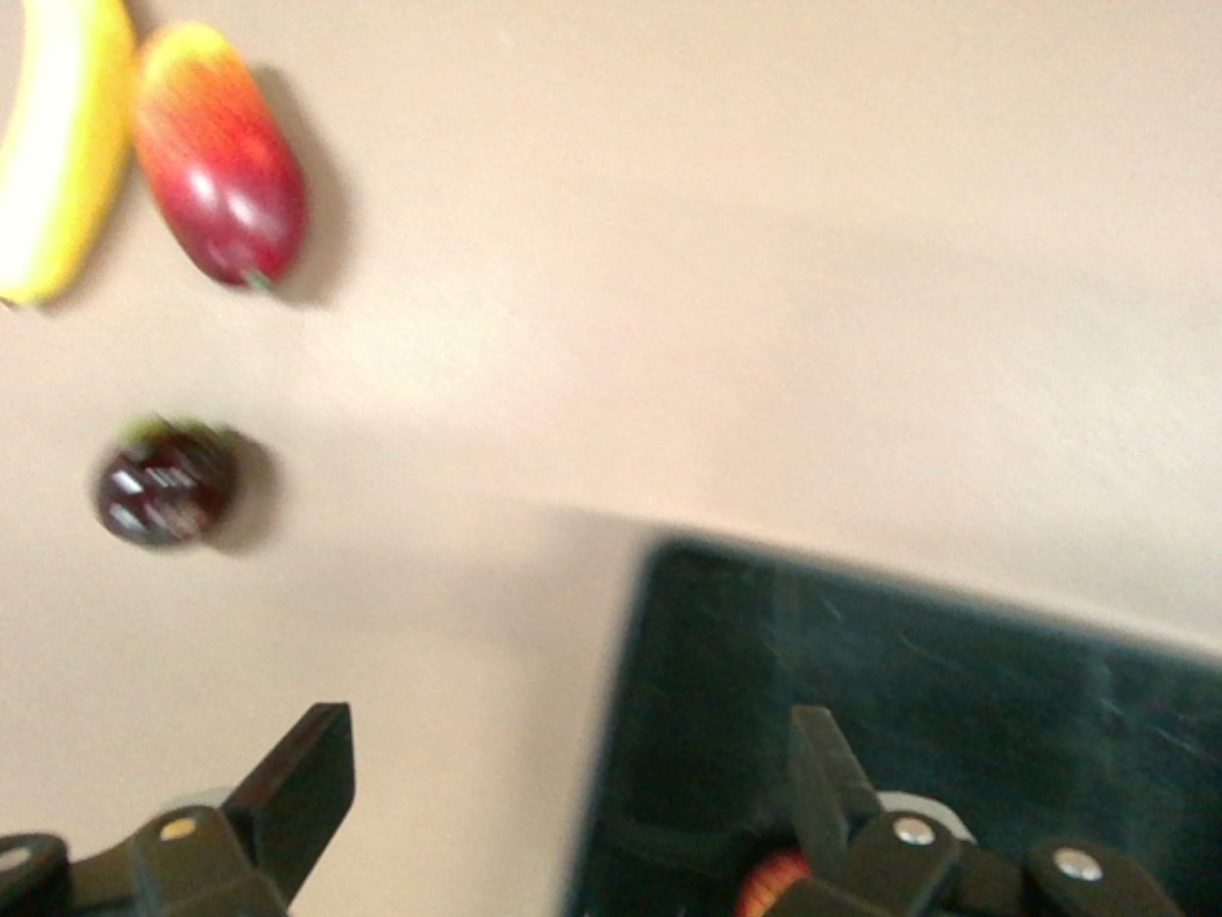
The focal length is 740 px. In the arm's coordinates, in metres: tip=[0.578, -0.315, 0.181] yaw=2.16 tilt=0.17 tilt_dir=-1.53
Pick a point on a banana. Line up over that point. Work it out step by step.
Banana: pixel (58, 144)
Spot straight below the gripper: (652, 598)
Error right in the picture ≈ -0.286 m
Error up in the picture ≈ 0.226 m
Picture right, in the arm's axes = (cos(yaw), sin(yaw)) = (cos(2.16), sin(2.16)) = (-0.556, 0.831)
Picture up, in the arm's axes = (-sin(yaw), cos(yaw)) = (-0.831, -0.556)
Move = error right * picture right + error up * picture up = -0.286 * (-0.556, 0.831) + 0.226 * (-0.831, -0.556) = (-0.029, -0.363) m
Goal = tip + move = (0.578, -0.315) + (-0.029, -0.363) = (0.549, -0.678) m
Distance to move = sqrt((-0.029)^2 + (-0.363)^2) = 0.364 m
Lined up already (within 0.02 m)? 0.364 >= 0.02, so no
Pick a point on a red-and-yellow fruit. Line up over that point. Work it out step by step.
Red-and-yellow fruit: pixel (220, 155)
Spot straight below the gripper: (652, 598)
Error right in the picture ≈ -0.178 m
Error up in the picture ≈ 0.200 m
Picture right, in the arm's axes = (cos(yaw), sin(yaw)) = (cos(2.16), sin(2.16)) = (-0.556, 0.831)
Picture up, in the arm's axes = (-sin(yaw), cos(yaw)) = (-0.831, -0.556)
Move = error right * picture right + error up * picture up = -0.178 * (-0.556, 0.831) + 0.200 * (-0.831, -0.556) = (-0.067, -0.259) m
Goal = tip + move = (0.578, -0.315) + (-0.067, -0.259) = (0.511, -0.574) m
Distance to move = sqrt((-0.067)^2 + (-0.259)^2) = 0.268 m
Lined up already (within 0.02 m)? 0.268 >= 0.02, so no
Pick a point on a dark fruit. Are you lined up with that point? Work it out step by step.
Dark fruit: pixel (163, 484)
Spot straight below the gripper: (652, 598)
Error right in the picture ≈ -0.217 m
Error up in the picture ≈ 0.059 m
Picture right, in the arm's axes = (cos(yaw), sin(yaw)) = (cos(2.16), sin(2.16)) = (-0.556, 0.831)
Picture up, in the arm's axes = (-sin(yaw), cos(yaw)) = (-0.831, -0.556)
Move = error right * picture right + error up * picture up = -0.217 * (-0.556, 0.831) + 0.059 * (-0.831, -0.556) = (0.072, -0.213) m
Goal = tip + move = (0.578, -0.315) + (0.072, -0.213) = (0.650, -0.528) m
Distance to move = sqrt(0.072^2 + (-0.213)^2) = 0.225 m
Lined up (within 0.02 m)? 0.225 >= 0.02, so no
